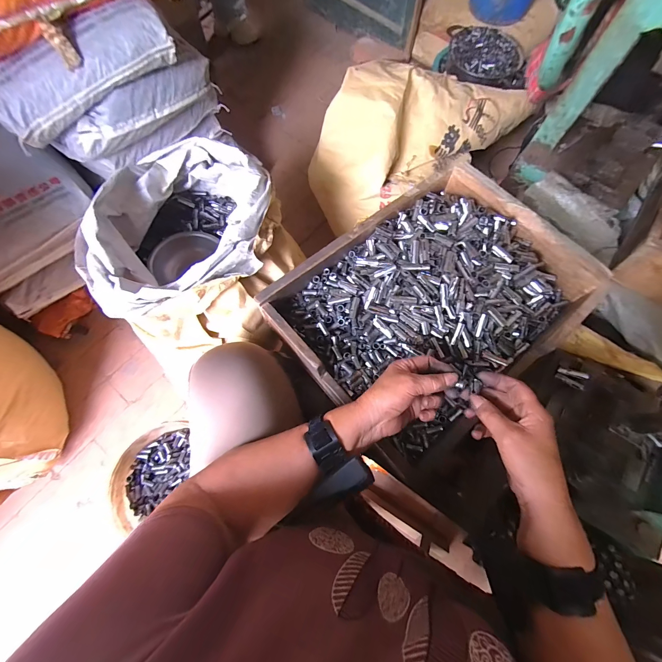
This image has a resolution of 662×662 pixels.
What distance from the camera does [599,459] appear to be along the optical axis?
41.9 centimetres

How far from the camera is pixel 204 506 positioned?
32.3 cm

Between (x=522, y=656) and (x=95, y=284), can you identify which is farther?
(x=95, y=284)

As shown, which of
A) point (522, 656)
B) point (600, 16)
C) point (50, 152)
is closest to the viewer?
point (522, 656)

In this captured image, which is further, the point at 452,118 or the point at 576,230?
the point at 452,118

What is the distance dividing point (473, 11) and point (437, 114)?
0.74 meters

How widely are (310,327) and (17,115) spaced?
745 millimetres

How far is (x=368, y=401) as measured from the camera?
1.212 feet

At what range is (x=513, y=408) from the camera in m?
0.36

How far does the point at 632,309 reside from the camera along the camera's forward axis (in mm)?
559

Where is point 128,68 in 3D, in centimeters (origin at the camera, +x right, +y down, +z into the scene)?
(-43.1, -55.9, 64.9)

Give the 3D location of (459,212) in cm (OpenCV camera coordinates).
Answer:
(21.9, -20.2, 51.8)

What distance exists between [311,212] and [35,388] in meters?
0.91

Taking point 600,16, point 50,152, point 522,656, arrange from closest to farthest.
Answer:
point 522,656 → point 600,16 → point 50,152

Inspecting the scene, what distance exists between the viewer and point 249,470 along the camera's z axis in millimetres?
336

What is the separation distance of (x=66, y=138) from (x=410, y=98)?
794 mm

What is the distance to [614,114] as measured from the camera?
2.176ft

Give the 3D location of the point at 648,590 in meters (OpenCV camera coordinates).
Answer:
(0.412, 0.337, 0.395)

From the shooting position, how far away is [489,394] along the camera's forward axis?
1.250ft

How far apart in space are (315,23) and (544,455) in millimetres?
1889

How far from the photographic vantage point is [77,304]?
858mm

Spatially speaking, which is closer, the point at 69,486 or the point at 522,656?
the point at 522,656

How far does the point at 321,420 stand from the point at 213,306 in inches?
11.02
